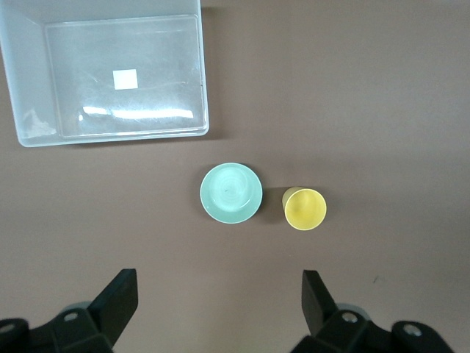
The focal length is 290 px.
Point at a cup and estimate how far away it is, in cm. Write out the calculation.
Position in the image: (304, 204)
Edges: (304, 187), (304, 230)
Apparent span = 230 - 187 = 43 px
Real span ≈ 8.2 cm
Depth = focal length · real span / apparent span = 290 · 8.2 / 43 = 55.3 cm
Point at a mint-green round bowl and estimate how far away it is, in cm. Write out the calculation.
Position in the image: (230, 187)
Edges: (209, 171), (253, 215)
Apparent span = √((253 - 209)² + (215 - 171)²) = 62 px
Real span ≈ 12.4 cm
Depth = focal length · real span / apparent span = 290 · 12.4 / 62 = 58.0 cm
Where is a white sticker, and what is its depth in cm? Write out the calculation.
Position in the image: (125, 77)
Edges: (114, 80), (137, 78)
Apparent span = √((137 - 114)² + (80 - 78)²) = 23 px
Real span ≈ 4.4 cm
Depth = focal length · real span / apparent span = 290 · 4.4 / 23 = 55.5 cm
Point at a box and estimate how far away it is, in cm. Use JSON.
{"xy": [100, 70], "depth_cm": 54.6}
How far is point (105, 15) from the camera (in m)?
0.519
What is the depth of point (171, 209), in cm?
59.2
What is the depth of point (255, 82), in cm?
55.7
